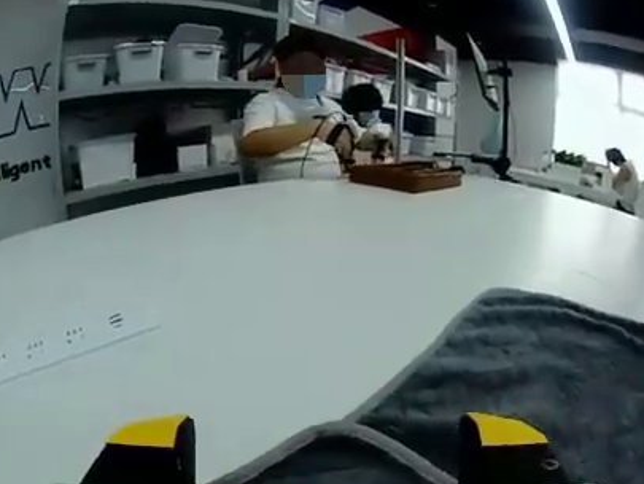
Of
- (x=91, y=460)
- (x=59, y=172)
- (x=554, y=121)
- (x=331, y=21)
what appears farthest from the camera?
(x=554, y=121)

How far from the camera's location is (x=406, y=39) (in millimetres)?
4016

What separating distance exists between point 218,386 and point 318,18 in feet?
9.507

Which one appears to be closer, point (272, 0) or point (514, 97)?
point (272, 0)

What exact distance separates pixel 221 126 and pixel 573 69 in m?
5.381

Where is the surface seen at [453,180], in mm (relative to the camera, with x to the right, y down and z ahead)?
(445, -214, 1070)

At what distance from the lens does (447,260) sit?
16.23 inches

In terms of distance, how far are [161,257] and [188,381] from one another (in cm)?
26.1

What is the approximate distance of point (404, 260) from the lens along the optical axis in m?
0.410

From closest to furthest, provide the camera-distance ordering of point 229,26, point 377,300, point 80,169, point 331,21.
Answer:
point 377,300, point 80,169, point 229,26, point 331,21

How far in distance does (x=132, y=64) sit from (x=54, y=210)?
115.6 cm

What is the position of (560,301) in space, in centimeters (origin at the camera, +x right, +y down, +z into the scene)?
(24.6, 5.5, 27.9)

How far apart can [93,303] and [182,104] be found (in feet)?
8.152

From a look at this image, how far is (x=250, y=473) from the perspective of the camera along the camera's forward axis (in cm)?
11.6

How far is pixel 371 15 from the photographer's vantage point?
3.562 meters

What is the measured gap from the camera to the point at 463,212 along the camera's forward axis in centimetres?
69.3

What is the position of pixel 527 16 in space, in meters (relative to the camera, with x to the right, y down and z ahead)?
(2.695, -3.089, 3.109)

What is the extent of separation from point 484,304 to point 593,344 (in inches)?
4.57

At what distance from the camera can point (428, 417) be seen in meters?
0.159

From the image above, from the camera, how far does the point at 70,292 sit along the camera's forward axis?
305 millimetres

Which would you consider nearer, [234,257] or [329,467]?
[329,467]

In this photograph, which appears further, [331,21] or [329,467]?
[331,21]

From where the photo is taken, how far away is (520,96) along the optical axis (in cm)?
459.7
